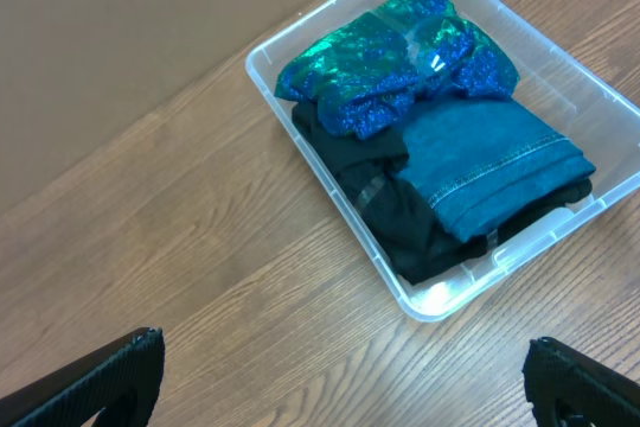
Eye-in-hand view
Prompt: Which way and how far, horizontally and vertically, to line the fingers up with the blue sparkly garment at [410, 53]?
Response: Right by 6.6cm, up by 4.6cm.

Prompt: At what distance from the camera does the container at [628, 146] appear?
Response: 36.2cm.

Prompt: Tool tip moves 40cm along its heading. Still short of the black garment at [423, 250] afterwards? (Y/N)
Response: N.

Prompt: How much lateral travel brings the tool tip in line with the container?
Response: Right by 26.7cm.

Prompt: Operator question: is the black garment at [423, 250] to the gripper's left in this view? (Y/N)
Response: N.

